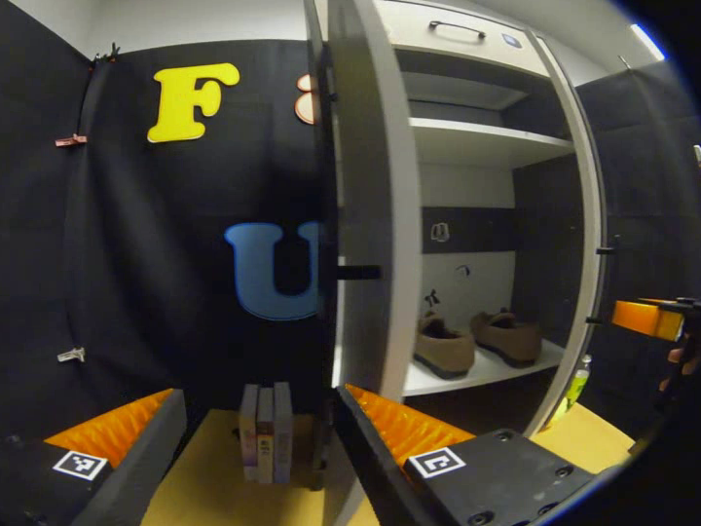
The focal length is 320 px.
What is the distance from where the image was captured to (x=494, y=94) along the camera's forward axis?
58.0 centimetres

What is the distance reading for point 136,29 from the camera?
622 millimetres

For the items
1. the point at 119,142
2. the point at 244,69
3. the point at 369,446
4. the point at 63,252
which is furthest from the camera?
the point at 244,69

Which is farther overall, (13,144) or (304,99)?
(304,99)

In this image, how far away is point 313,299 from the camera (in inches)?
35.79

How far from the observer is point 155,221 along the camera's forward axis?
743mm

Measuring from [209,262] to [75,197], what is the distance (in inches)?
18.05

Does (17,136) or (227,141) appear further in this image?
(227,141)

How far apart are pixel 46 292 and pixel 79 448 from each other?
2.533 ft

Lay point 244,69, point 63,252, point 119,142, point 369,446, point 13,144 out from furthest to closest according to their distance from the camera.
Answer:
point 244,69
point 119,142
point 63,252
point 13,144
point 369,446

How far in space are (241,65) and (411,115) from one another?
0.594 metres

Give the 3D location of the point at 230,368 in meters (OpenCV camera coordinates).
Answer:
(-0.353, 0.383, 0.868)

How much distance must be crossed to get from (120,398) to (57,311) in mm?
401

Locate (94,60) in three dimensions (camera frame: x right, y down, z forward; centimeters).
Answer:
(-78.9, -79.4, 55.8)

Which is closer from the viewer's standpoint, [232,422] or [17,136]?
[17,136]

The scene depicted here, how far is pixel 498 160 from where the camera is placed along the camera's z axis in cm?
61.5

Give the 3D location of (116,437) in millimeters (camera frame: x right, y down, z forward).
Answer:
(-79, 79, 74)

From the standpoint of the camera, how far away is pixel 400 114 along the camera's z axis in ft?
0.504

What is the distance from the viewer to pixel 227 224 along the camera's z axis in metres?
0.822

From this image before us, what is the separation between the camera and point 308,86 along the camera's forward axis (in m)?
0.842

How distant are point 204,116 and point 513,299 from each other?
105.0cm

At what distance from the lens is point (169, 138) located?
0.724 m

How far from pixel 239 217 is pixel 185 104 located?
1.461 ft
